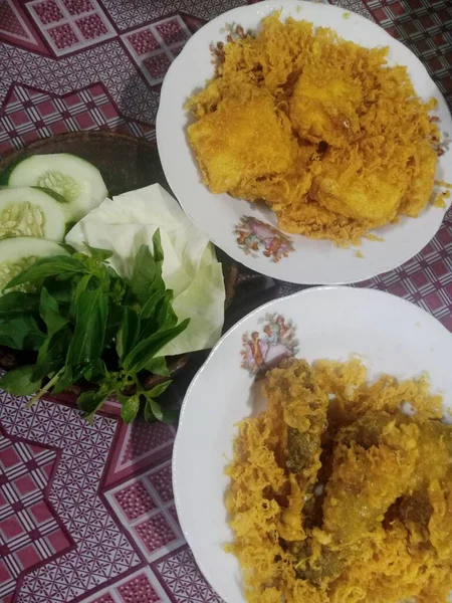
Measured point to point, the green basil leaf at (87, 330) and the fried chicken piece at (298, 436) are 0.170 m apart.
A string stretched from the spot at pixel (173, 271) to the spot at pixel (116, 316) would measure 0.084 m.
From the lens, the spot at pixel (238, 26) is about 0.686 m away.
